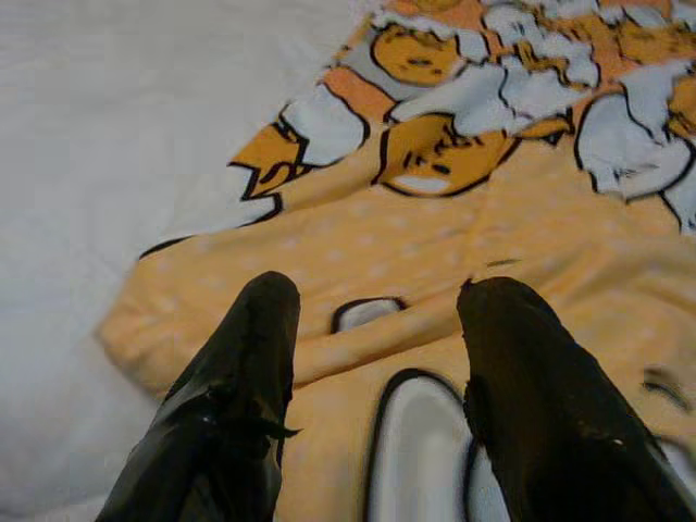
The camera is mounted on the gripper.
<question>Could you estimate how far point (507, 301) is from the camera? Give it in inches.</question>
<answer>3.4 in</answer>
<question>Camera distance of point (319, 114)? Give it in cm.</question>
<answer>39.4 cm</answer>
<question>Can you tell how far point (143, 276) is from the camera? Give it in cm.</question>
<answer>25.2 cm</answer>
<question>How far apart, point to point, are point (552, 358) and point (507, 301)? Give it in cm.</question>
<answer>1.8 cm</answer>
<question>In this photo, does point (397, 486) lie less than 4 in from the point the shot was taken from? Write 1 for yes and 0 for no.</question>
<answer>0</answer>
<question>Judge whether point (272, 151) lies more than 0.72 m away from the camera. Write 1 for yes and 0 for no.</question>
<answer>0</answer>
